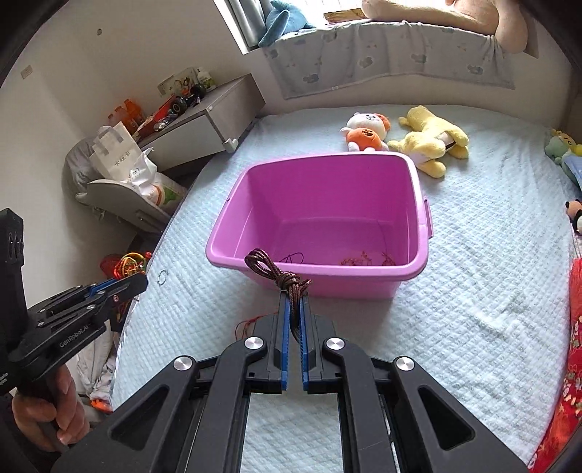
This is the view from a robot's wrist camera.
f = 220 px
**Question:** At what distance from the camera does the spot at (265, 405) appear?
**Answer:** It's roughly 14.7 in from the lens.

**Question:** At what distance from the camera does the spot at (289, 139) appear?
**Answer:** It's roughly 32.9 in from the lens.

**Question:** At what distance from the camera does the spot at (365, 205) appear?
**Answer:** It's roughly 19.3 in from the lens.

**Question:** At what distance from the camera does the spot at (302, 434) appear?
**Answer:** It's roughly 12.6 in from the lens.

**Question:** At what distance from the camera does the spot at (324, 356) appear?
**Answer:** It's roughly 3.0 in from the lens.

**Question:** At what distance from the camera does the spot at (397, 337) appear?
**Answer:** It's roughly 14.5 in from the lens.

